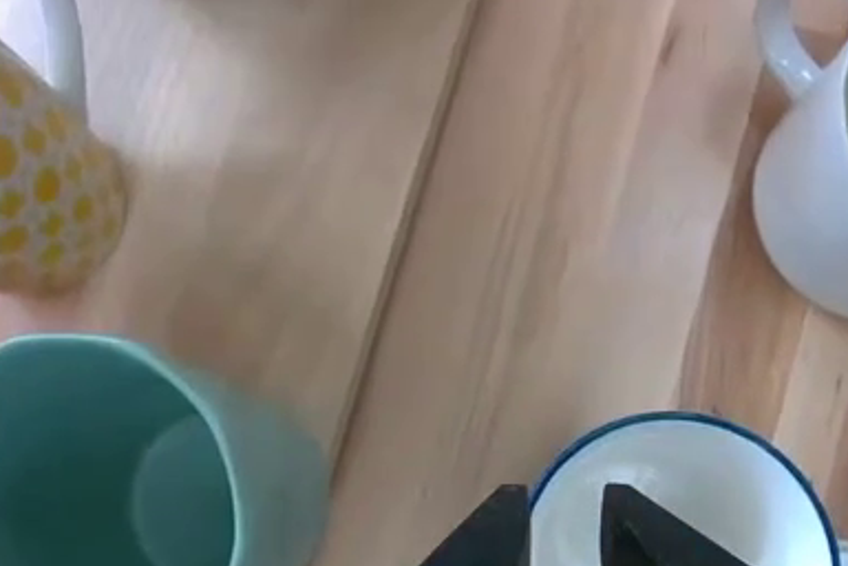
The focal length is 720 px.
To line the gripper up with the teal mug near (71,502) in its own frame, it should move 140 mm left and 48 mm down.
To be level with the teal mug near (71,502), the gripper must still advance 92 mm.
